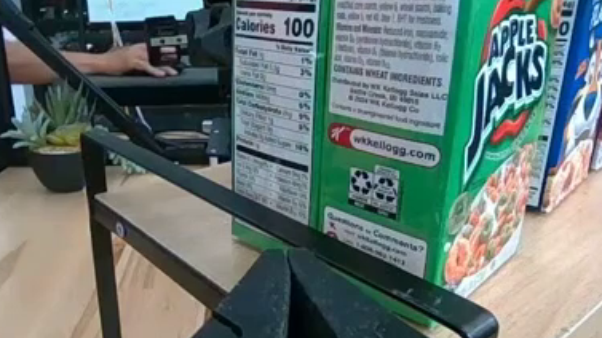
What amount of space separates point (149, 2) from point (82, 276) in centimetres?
326.7

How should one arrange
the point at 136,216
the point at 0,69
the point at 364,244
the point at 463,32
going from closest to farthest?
the point at 463,32
the point at 364,244
the point at 136,216
the point at 0,69

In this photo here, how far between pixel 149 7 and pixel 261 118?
3.52 m

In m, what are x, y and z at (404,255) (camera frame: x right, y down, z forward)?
(0.029, 0.025, 0.152)

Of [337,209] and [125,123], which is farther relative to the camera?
[125,123]

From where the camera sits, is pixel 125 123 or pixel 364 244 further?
pixel 125 123

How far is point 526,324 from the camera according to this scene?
0.17 m

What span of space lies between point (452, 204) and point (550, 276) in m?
0.08

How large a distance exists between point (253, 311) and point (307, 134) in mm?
99

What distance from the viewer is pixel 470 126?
0.464ft

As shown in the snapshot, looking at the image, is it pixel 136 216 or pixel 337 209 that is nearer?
pixel 337 209

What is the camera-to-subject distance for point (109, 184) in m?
0.26

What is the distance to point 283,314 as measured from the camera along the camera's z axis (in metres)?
0.07

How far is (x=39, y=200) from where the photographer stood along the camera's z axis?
608mm

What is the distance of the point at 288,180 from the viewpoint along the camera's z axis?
178 millimetres

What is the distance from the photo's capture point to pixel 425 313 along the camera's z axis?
112mm

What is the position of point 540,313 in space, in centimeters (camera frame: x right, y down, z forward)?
(7.6, 4.7, 17.4)

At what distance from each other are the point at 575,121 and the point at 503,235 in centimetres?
9.5

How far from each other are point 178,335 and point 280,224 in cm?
26.8

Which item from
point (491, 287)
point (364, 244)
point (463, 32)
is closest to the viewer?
point (463, 32)

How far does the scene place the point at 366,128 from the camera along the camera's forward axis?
151mm

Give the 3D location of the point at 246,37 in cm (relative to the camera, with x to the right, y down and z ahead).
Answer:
(-1.9, -4.4, 17.4)

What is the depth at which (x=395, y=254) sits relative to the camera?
155mm
